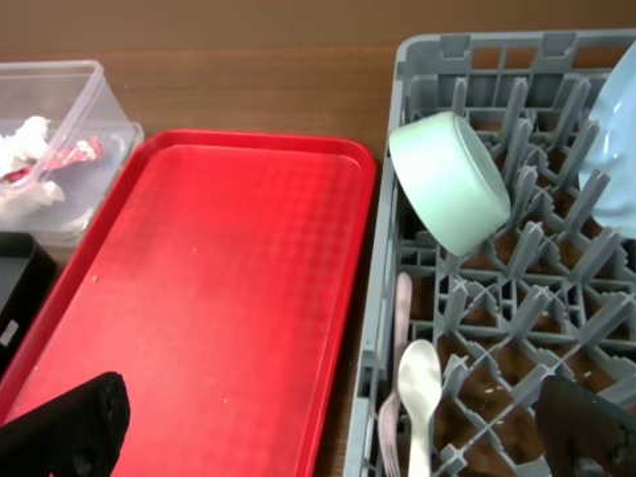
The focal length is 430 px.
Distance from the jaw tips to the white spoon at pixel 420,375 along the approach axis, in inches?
7 in
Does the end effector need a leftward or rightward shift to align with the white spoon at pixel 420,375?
right
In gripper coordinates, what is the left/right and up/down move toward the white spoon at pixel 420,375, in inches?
2 in right, then 6 in down
